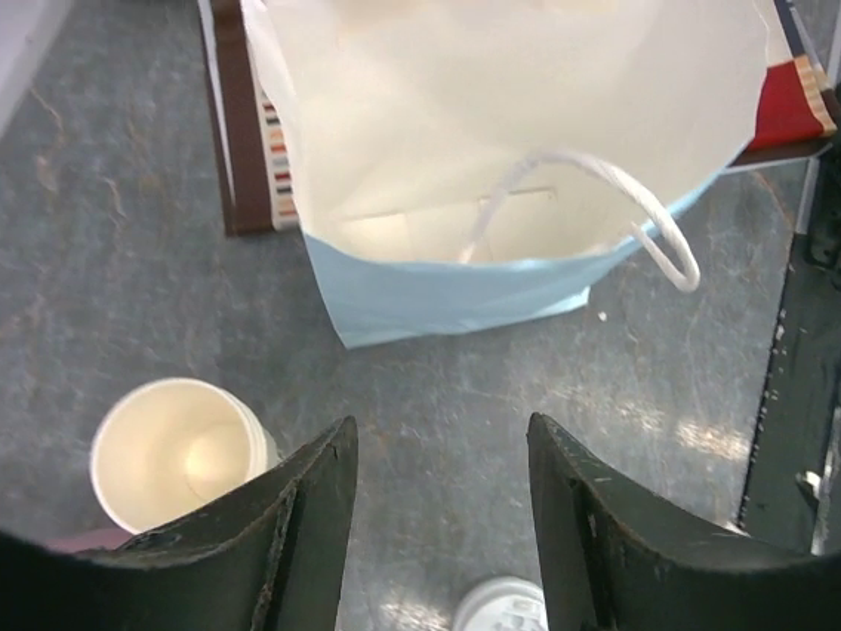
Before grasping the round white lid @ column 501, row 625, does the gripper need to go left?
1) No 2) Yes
1
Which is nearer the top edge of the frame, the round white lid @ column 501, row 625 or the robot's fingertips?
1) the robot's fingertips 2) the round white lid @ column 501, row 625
1
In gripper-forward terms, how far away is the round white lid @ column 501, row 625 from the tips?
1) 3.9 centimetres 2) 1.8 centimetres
1
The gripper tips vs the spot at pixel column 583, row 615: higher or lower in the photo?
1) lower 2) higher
2
